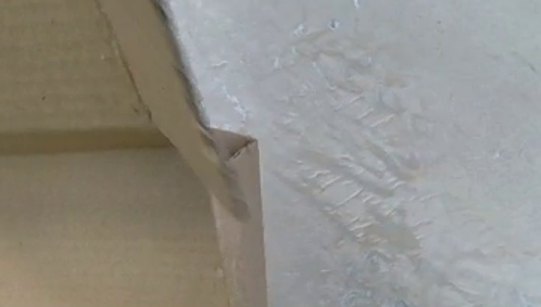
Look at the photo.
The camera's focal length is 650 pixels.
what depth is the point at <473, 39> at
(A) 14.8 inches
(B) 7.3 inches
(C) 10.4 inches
(C) 10.4 inches
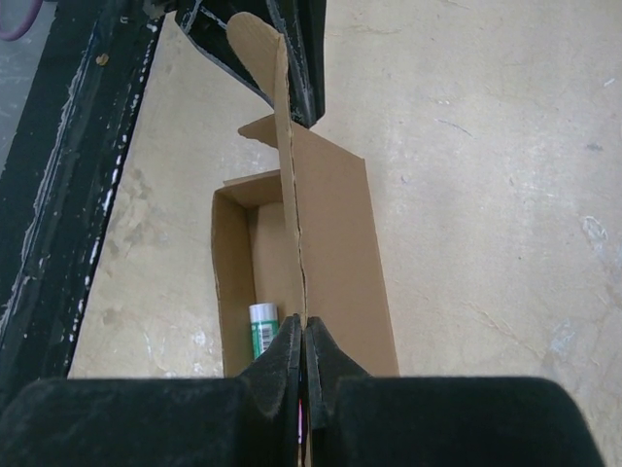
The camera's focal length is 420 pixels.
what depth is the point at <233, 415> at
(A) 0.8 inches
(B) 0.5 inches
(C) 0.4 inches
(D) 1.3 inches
(D) 1.3 inches
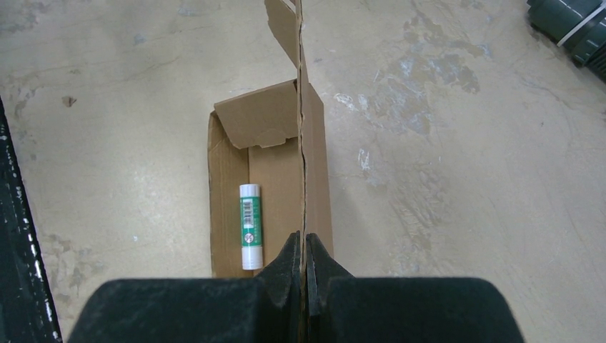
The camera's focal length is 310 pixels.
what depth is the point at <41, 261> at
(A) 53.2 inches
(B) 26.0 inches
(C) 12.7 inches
(C) 12.7 inches
